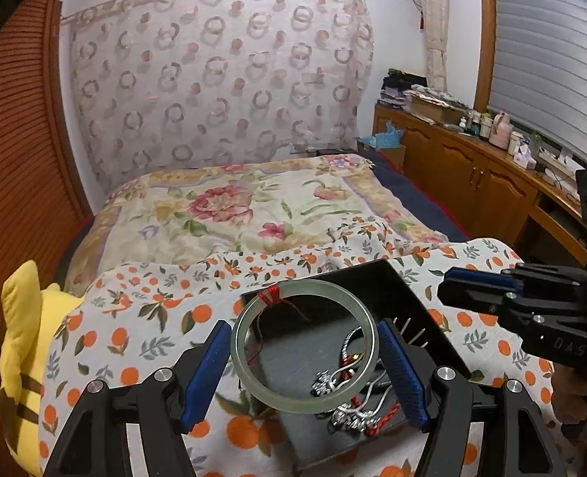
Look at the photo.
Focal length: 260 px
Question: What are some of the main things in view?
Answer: Bed, patterned cloth, jewelry box, wooden cabinet, curtain

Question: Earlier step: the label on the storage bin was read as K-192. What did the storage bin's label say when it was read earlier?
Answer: K-192

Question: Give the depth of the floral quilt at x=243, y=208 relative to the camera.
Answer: 0.939 m

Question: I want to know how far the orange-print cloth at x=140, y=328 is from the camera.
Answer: 0.215 m

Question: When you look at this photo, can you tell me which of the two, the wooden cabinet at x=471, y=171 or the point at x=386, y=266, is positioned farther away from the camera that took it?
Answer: the wooden cabinet at x=471, y=171

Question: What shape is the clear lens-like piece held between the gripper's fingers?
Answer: Round

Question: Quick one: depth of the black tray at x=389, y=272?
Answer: 0.208 m

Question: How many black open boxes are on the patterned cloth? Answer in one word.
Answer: One

